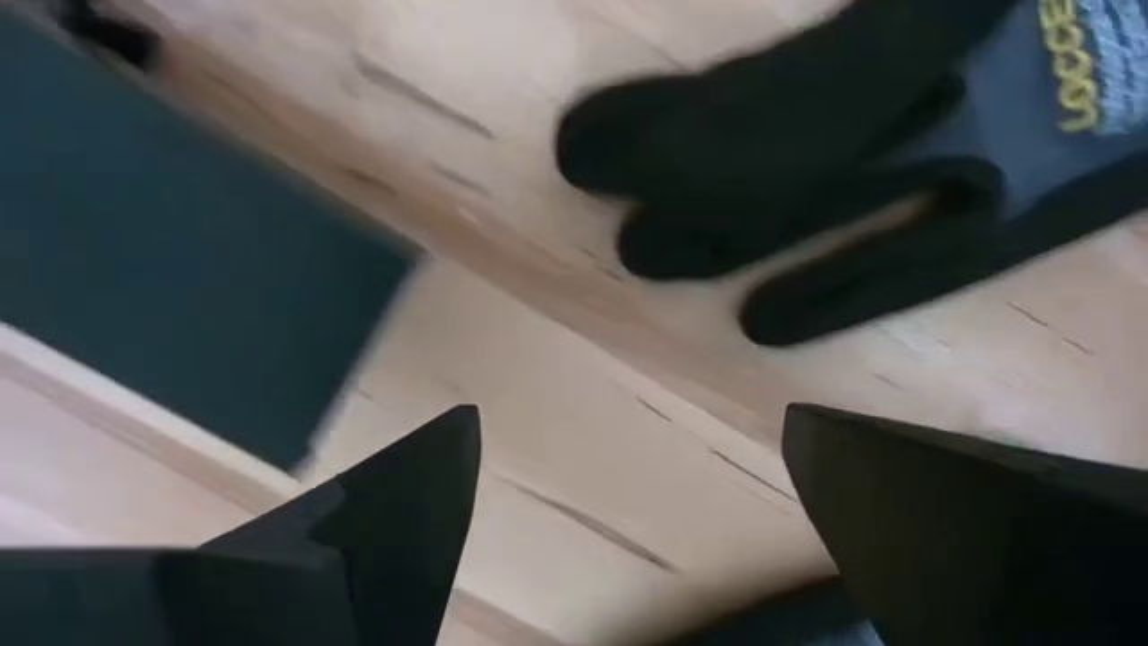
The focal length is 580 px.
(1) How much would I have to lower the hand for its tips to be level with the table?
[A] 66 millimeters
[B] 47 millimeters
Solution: B
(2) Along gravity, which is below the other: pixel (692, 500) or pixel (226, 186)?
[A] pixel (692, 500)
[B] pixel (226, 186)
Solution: A
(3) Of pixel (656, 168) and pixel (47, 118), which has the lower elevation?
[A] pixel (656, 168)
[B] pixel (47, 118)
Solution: A
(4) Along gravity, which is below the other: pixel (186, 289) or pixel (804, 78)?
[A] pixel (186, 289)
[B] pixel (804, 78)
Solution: B
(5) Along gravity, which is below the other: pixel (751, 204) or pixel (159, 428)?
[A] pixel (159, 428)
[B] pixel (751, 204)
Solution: A
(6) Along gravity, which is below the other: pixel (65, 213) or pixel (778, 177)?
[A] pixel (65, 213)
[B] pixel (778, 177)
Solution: B
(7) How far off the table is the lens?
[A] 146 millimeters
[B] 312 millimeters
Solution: A
